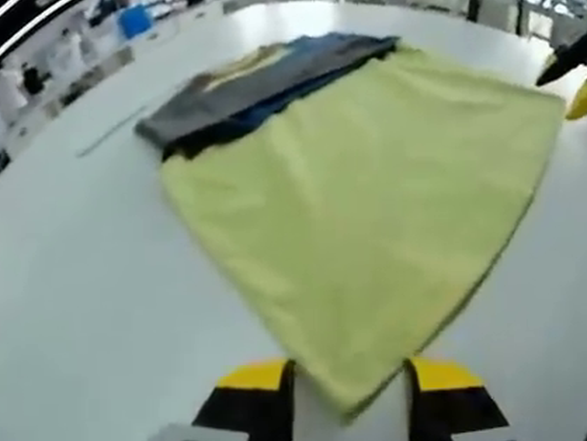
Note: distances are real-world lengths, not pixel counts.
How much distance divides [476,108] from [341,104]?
0.12 metres

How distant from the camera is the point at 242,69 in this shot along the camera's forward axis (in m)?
0.37

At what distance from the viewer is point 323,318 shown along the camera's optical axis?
5.12 inches

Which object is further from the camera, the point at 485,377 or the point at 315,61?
the point at 315,61

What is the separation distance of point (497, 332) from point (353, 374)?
0.07 m

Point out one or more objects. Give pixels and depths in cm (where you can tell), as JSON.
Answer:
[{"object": "white table", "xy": [69, 326]}, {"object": "yellow garment", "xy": [364, 214], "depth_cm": 16.3}]

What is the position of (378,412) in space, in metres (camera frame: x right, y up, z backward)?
(0.031, -0.077, -0.098)

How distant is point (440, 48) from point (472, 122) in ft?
0.71

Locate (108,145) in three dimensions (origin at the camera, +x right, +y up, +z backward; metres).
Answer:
(-0.249, 0.100, -0.333)

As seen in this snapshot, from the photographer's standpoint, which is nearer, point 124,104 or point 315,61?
point 315,61

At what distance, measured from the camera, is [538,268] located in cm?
11.6

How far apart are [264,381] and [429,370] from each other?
0.197 ft

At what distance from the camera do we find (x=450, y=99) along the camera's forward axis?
22.8 cm

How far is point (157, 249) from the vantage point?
0.607ft

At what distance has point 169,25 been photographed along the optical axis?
1.74 metres

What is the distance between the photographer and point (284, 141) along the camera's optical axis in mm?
226

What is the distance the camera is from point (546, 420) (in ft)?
0.23
